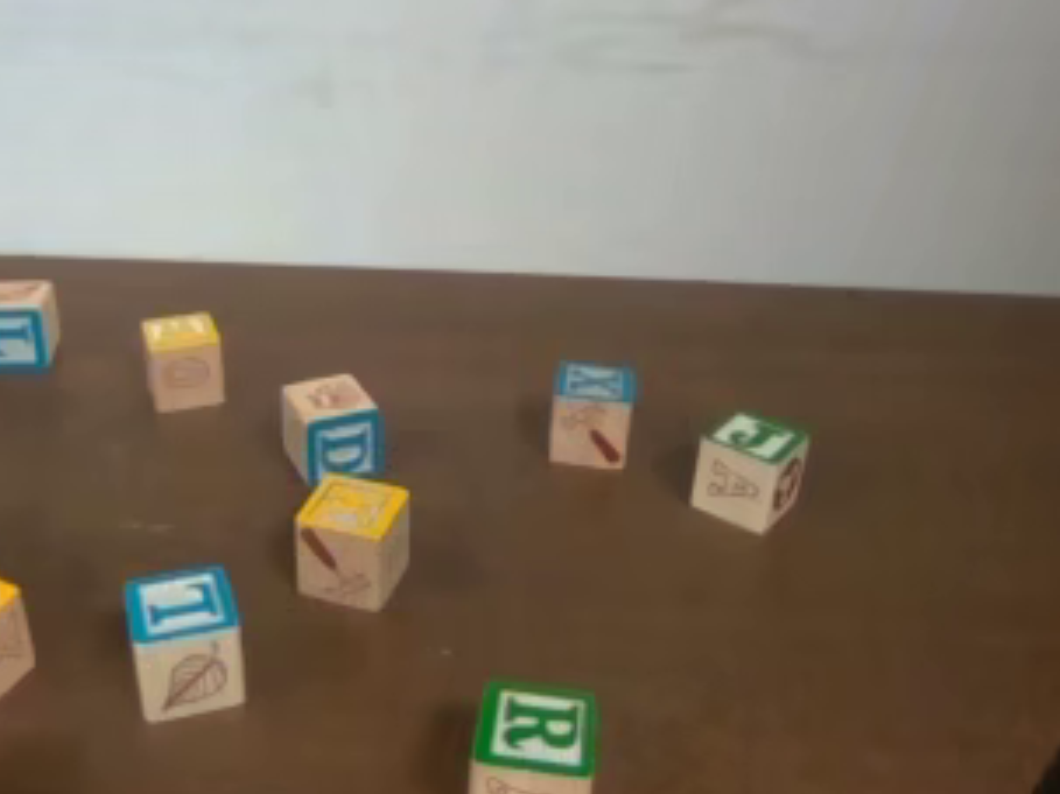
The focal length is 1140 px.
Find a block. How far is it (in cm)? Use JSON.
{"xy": [533, 753], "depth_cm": 28.4}
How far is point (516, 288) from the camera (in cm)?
62.4
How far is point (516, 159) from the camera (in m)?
0.609
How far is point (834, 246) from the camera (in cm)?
62.5
